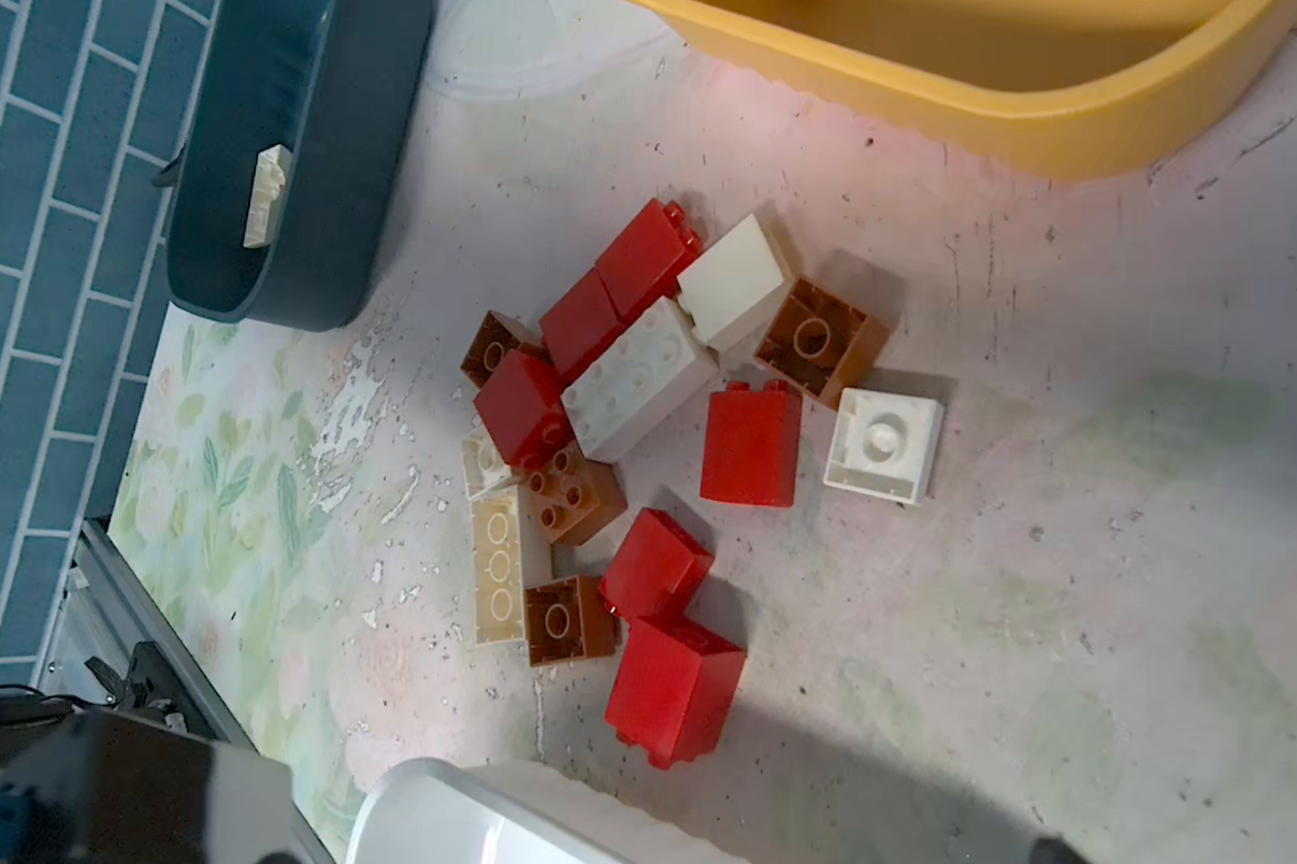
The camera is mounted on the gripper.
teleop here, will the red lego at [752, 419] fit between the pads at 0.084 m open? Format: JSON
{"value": true}
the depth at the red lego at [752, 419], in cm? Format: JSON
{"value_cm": 26.8}
